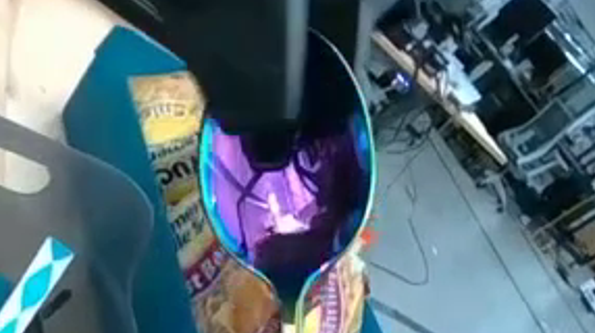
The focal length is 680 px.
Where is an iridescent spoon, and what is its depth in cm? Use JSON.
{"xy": [288, 211], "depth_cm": 11.6}
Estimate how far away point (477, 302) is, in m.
4.123
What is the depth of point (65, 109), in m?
0.447
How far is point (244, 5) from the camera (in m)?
0.098
